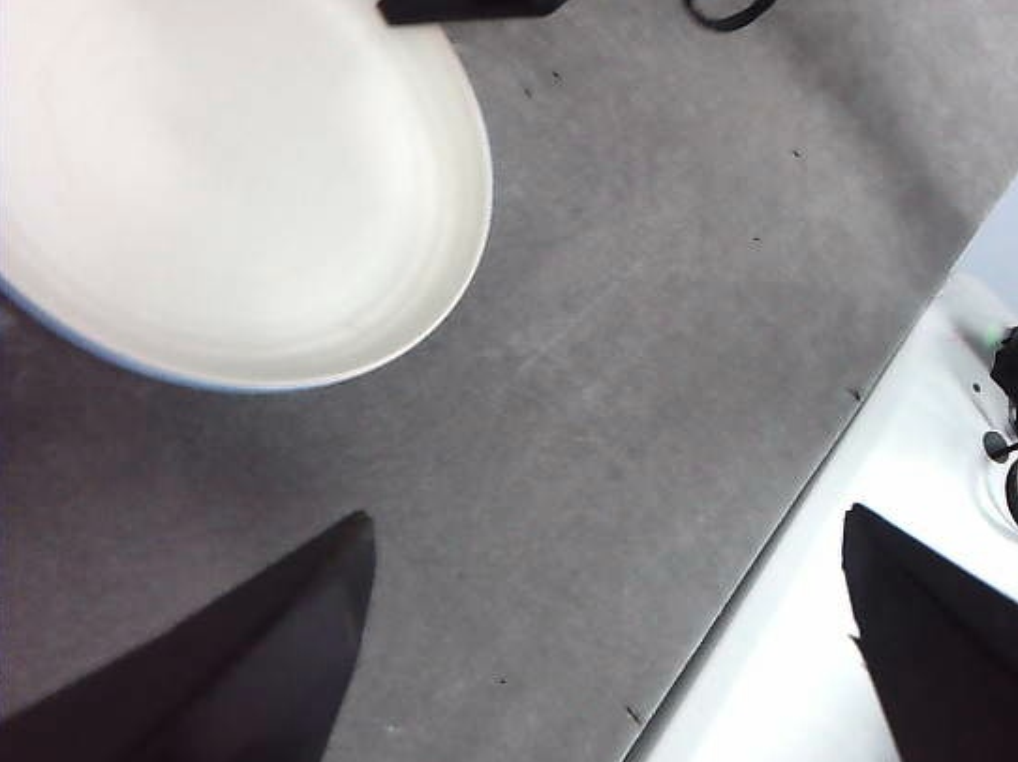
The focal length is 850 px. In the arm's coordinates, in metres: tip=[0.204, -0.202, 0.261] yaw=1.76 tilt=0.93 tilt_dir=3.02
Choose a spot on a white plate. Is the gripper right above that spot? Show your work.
White plate: pixel (203, 139)
Spot straight below the gripper: (370, 702)
Gap right in the picture ~ -0.093 m
Gap up in the picture ~ 0.174 m
Picture right, in the arm's axes = (cos(yaw), sin(yaw)) = (cos(1.76), sin(1.76)) = (-0.188, 0.982)
Picture up, in the arm's axes = (-sin(yaw), cos(yaw)) = (-0.982, -0.188)
Move = gap right * picture right + gap up * picture up = -0.093 * (-0.188, 0.982) + 0.174 * (-0.982, -0.188) = (-0.153, -0.124) m
Target = tip + move = (0.204, -0.202) + (-0.153, -0.124) = (0.051, -0.326) m
Distance to move = sqrt((-0.153)**2 + (-0.124)**2) = 0.197 m
Lined up (within 0.02 m)? 0.197 >= 0.02, so no
